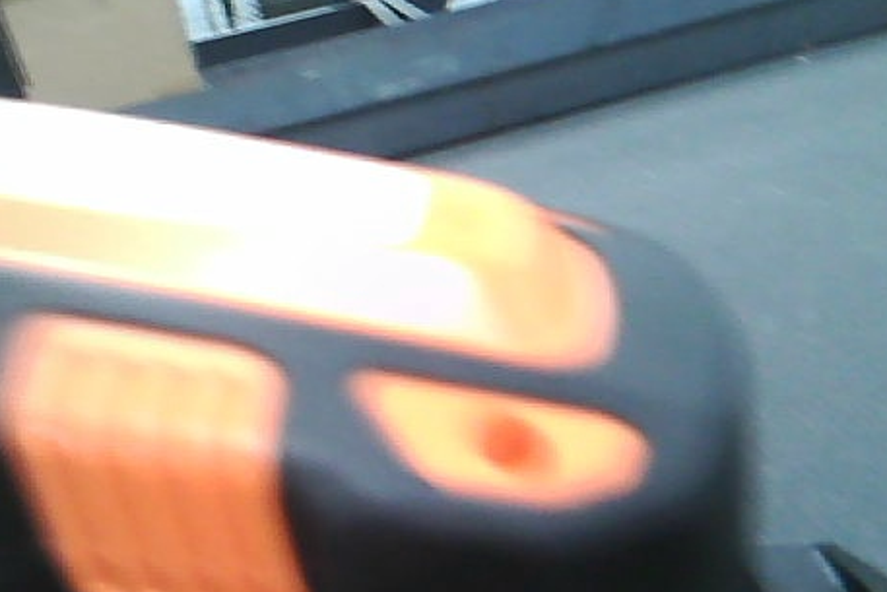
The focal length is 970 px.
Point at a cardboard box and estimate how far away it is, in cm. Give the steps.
Location: (96, 35)
Edges: (16, 57), (181, 20)
Span in the image = sqrt((181 - 16)^2 + (57 - 20)^2) = 169 px
Real span ≈ 11.0 cm
Distance from the camera = focal length * real span / span in the image = 970 * 11.0 / 169 = 63.1 cm
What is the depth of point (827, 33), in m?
0.683
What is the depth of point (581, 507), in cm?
6.5
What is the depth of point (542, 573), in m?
0.066
